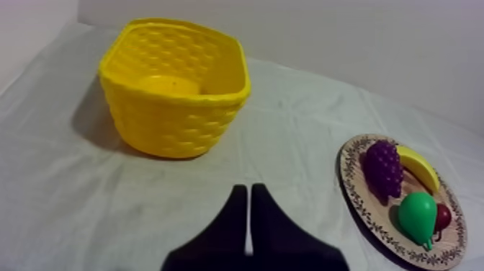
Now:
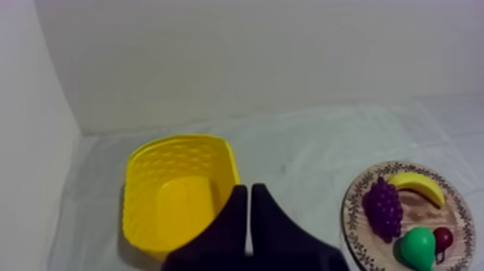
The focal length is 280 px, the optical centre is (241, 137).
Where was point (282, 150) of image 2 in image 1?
[282, 91]
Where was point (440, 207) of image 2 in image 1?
[433, 194]
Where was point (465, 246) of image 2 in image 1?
[458, 237]
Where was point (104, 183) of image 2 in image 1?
[83, 61]
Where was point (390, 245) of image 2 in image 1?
[386, 208]
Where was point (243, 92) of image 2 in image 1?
[256, 30]
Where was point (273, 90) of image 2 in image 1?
[285, 39]
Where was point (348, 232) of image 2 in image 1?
[345, 178]
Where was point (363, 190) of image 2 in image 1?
[360, 149]
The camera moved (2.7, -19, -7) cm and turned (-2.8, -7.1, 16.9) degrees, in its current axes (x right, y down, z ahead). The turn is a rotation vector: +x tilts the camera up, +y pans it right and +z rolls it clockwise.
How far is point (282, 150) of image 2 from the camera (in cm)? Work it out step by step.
In image 1: (282, 91)
Lens distortion: small
With the camera's turn undone = (282, 91) rotated by (2.8, 7.1, -16.9) degrees = (300, 60)
Disparity in y = 60 - 150 = -90 px
Pixels from centre = 60 - 137 = -77 px
Depth = (focal length × move down - pixels from centre × move ahead) / disparity = (280 × (-19) - (-77) × (-7)) / (-90) = (-5320 - 539) / (-90) = -5859 / (-90) = 65.1 cm
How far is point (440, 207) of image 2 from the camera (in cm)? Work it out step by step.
In image 1: (433, 194)
Lens distortion: too large to triangulate
Depth by eye ≈ 49.6 cm
